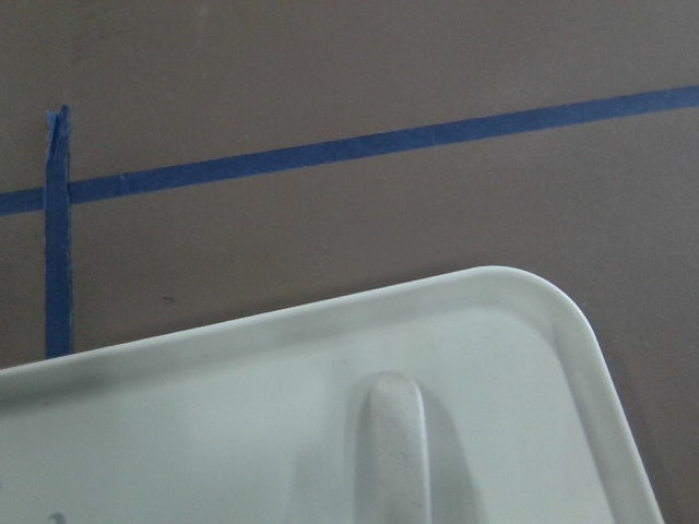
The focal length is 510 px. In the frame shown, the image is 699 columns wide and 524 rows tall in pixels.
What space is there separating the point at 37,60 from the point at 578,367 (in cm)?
25.3

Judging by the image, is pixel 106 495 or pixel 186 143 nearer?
pixel 106 495

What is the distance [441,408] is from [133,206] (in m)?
0.140

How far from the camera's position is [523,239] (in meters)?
0.198

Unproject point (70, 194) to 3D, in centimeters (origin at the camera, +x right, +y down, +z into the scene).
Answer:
(-11.1, -2.8, 20.1)

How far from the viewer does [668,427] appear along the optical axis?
17.7 centimetres

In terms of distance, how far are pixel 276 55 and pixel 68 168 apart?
0.099 metres

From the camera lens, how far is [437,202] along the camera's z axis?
0.663 feet

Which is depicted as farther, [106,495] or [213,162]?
[213,162]

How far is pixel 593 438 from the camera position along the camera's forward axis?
0.174 metres

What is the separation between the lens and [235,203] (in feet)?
0.660

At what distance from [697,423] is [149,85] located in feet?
0.819

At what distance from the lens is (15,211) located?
0.652ft

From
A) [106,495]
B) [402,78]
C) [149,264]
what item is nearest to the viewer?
[106,495]

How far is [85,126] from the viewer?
0.211 meters

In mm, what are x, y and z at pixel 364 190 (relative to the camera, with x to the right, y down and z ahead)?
(6, -30, 203)

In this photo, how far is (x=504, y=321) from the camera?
0.610 ft

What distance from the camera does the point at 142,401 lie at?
0.176m

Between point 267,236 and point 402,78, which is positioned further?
point 402,78

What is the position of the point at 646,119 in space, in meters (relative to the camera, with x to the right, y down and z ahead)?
(0.125, -0.062, 0.215)

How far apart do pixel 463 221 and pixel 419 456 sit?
0.293 ft

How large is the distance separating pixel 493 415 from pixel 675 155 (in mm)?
134

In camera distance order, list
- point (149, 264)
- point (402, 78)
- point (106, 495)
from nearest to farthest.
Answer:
point (106, 495) < point (149, 264) < point (402, 78)
